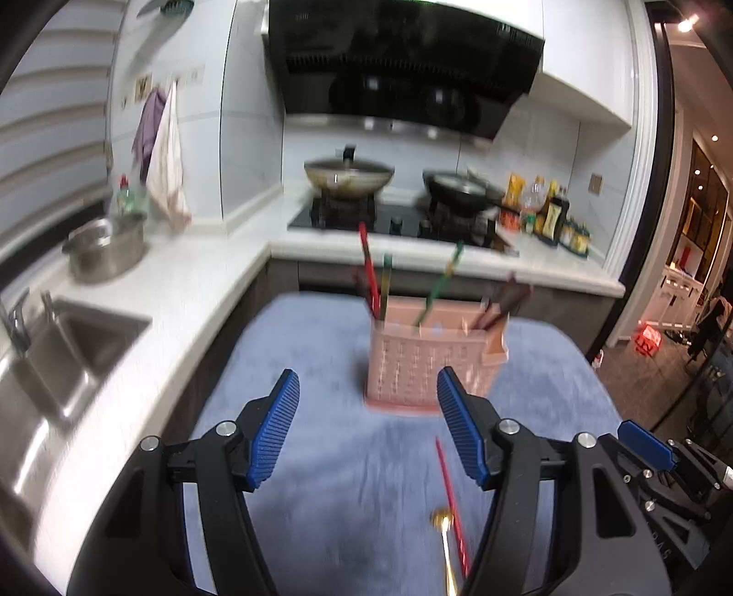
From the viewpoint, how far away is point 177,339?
37.5cm

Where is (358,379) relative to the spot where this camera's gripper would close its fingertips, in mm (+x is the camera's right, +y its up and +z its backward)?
(-12, -92, -295)

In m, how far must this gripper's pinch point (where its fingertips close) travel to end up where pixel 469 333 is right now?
0.22

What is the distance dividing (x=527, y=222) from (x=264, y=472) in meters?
1.33

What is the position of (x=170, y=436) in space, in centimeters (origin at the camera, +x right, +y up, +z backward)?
(-28.7, -20.3, -30.2)

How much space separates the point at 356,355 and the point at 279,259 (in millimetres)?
417

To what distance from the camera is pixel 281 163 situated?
1.14m

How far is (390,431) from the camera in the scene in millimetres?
346

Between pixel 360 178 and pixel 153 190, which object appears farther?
pixel 360 178

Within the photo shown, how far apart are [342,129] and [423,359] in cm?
109.9

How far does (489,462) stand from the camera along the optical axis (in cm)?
6.3

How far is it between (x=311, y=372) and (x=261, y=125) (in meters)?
0.86

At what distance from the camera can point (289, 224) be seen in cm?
83.2

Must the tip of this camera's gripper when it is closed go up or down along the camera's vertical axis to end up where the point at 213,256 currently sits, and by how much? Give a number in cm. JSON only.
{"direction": "up", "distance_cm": 13.7}

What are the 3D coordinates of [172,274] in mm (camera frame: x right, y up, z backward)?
(-443, 53, -535)

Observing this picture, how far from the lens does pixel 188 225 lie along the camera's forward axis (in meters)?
0.69

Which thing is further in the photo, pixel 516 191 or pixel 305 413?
pixel 516 191

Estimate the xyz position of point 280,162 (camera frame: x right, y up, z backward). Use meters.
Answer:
(-0.383, 0.603, -1.119)

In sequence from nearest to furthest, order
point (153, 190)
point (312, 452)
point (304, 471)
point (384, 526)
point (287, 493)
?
1. point (384, 526)
2. point (287, 493)
3. point (304, 471)
4. point (312, 452)
5. point (153, 190)

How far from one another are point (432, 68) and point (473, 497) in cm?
110.2

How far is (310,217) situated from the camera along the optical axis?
2.956ft

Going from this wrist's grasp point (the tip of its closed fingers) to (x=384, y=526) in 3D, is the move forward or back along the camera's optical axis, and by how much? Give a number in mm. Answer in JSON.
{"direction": "forward", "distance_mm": 102}

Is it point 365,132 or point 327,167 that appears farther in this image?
point 365,132

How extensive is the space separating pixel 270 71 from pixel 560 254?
1.34 meters

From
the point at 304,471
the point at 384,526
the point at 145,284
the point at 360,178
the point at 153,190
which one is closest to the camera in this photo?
the point at 384,526

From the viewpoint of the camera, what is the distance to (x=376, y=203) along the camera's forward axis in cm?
116.9

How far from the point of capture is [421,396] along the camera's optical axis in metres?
0.36
